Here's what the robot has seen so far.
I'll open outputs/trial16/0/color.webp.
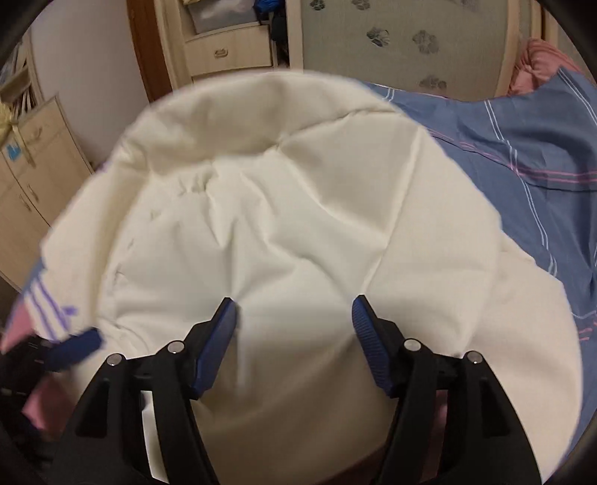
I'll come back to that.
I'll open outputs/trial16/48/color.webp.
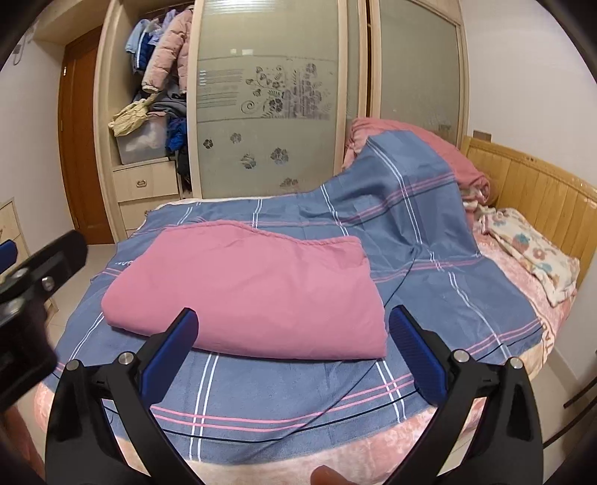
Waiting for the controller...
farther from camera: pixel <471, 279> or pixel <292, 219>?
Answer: pixel <292, 219>
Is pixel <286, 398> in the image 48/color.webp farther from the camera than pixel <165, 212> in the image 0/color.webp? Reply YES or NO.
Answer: YES
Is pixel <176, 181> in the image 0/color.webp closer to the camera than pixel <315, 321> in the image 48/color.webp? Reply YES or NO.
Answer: YES
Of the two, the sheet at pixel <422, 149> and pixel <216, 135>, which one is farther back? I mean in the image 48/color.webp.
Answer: pixel <216, 135>
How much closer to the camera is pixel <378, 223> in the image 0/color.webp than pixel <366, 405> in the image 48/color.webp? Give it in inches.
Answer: 5.6 inches
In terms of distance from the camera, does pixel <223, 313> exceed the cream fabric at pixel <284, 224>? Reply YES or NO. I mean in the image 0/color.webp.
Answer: NO
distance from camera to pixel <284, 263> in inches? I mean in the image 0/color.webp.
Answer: 5.0 inches
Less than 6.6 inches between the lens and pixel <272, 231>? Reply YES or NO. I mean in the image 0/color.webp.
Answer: YES
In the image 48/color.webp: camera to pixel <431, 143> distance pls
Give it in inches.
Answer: 32.1 inches
